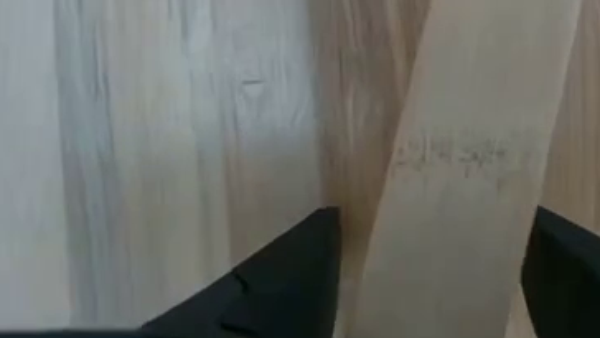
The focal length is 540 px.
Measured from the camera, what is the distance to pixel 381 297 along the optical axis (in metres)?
0.078

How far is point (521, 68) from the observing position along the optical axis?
7.2cm

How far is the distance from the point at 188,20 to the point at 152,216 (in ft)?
0.134

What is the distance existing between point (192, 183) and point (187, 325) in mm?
53

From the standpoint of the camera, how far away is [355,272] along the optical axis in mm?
113

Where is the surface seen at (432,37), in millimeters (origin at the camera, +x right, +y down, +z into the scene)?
(19, -19, 74)

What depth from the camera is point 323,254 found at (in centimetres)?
8.8

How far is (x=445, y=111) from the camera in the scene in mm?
74

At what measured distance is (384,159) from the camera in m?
0.108

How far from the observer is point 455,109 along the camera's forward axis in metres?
0.074

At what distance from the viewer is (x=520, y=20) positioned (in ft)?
0.235

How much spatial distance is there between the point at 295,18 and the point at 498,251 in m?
0.060

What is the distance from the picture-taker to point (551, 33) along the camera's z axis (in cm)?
7.1

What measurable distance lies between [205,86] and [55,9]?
0.033 m

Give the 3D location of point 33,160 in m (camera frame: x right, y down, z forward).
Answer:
(-0.054, -0.002, 0.118)

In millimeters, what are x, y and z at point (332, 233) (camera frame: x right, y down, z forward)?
(6, 11, 95)

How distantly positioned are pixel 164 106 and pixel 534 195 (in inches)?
2.92

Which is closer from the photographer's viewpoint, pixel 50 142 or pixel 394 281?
pixel 394 281

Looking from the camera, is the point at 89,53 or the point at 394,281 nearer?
the point at 394,281

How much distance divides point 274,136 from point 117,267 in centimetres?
4.3

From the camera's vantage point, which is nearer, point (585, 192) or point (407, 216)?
point (407, 216)
